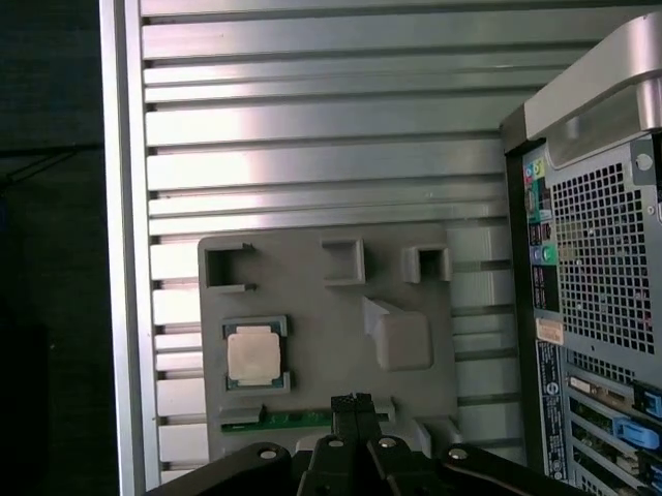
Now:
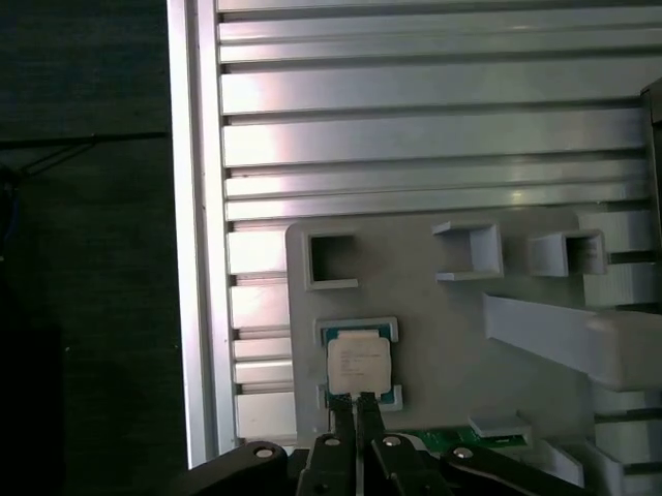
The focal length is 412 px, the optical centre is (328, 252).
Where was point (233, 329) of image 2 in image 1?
[156, 325]
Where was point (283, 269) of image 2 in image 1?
[196, 275]
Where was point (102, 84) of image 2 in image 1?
[85, 94]
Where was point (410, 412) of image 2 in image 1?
[297, 395]
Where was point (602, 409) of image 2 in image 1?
[465, 394]
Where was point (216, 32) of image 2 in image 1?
[142, 77]
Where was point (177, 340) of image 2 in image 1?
hidden
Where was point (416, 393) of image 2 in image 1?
[306, 379]
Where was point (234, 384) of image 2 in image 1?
[156, 372]
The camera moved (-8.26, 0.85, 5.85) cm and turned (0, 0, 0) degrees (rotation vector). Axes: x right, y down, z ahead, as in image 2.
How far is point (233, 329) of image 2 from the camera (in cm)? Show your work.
In image 1: (156, 325)
Lens distortion: small
Corrected for the turn = (156, 325) rotated by (0, 0, 0) degrees = (156, 325)
Parallax in x = 156 - 233 = -77 px
Pixels from centre = 156 - 328 = -172 px
Depth = (focal length * move right - pixels from centre * move ahead) / parallax = (412 * (-8.26) - (-172) * 5.85) / (-77) = (-3403.12 - (-1006.2)) / (-77) = -2396.92 / (-77) = 31.1 cm
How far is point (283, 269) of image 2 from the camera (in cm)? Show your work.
In image 1: (196, 275)
Lens distortion: small
Corrected for the turn = (196, 275) rotated by (0, 0, 0) degrees = (196, 275)
Parallax in x = 196 - 283 = -87 px
Pixels from centre = 196 - 328 = -132 px
Depth = (focal length * move right - pixels from centre * move ahead) / parallax = (412 * (-8.26) - (-132) * 5.85) / (-87) = (-3403.12 - (-772.2)) / (-87) = -2630.92 / (-87) = 30.2 cm
